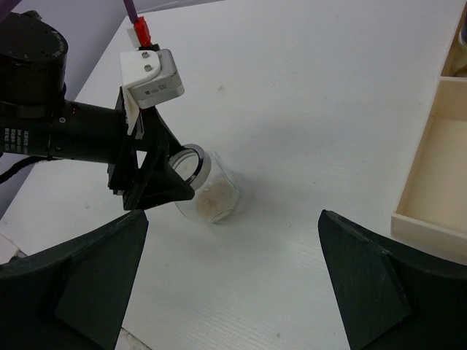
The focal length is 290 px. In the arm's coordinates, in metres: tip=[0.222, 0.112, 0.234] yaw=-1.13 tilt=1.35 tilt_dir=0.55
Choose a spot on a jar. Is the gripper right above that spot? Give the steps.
Jar: at (201, 169)
Spot straight below the gripper: (317, 274)
Gap right in the image ≈ -0.102 m
Gap up in the image ≈ 0.112 m
Image right, in the arm's axes = (cos(yaw), sin(yaw)) = (cos(-1.13), sin(-1.13)) = (0.427, -0.904)
Image up, in the arm's axes = (-sin(yaw), cos(yaw)) = (0.904, 0.427)
Move = gap right × image right + gap up × image up = -0.102 × (0.427, -0.904) + 0.112 × (0.904, 0.427) = (0.058, 0.140) m
Goal = tip + move = (0.222, 0.112) + (0.058, 0.140) = (0.280, 0.252) m
Length of the move = √(0.058² + 0.140²) = 0.152 m
Lined up (within 0.02 m)? 0.152 ≥ 0.02, so no
